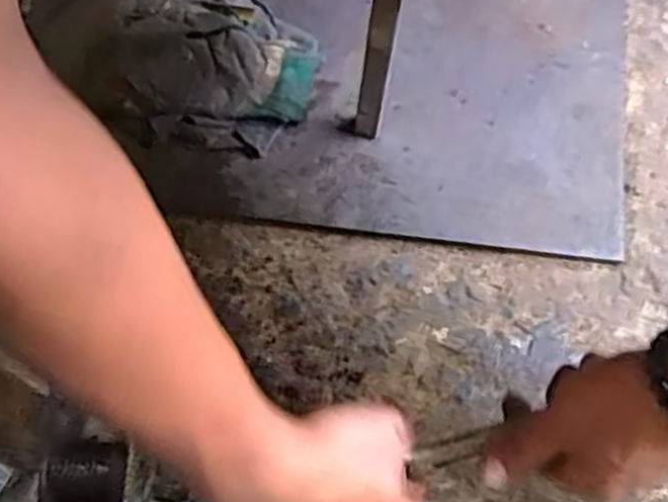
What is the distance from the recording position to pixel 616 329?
1.926ft

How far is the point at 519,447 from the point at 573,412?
35mm

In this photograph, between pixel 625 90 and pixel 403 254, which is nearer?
pixel 403 254

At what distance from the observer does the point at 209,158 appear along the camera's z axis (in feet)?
2.02

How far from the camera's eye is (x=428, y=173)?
633 millimetres

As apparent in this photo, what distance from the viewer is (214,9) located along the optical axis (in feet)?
2.24

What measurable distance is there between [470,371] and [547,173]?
17.6cm

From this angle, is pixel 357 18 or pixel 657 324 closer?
pixel 657 324

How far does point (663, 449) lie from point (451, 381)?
0.758 feet

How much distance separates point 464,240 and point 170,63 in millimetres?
273

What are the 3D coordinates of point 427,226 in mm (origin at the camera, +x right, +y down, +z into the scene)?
(71, -18, 613)

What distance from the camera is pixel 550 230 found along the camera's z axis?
24.09 inches

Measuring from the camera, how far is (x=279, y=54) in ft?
2.12

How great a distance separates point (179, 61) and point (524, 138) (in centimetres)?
28.5

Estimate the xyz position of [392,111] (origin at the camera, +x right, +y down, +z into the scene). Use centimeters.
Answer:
(4.5, -11.2, 65.3)

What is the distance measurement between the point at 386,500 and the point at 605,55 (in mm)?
471

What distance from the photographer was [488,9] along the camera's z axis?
2.332 ft

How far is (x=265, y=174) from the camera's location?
2.046 feet

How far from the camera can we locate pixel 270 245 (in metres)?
0.60

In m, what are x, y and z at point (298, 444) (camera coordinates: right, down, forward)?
(-0.016, 0.089, 0.344)
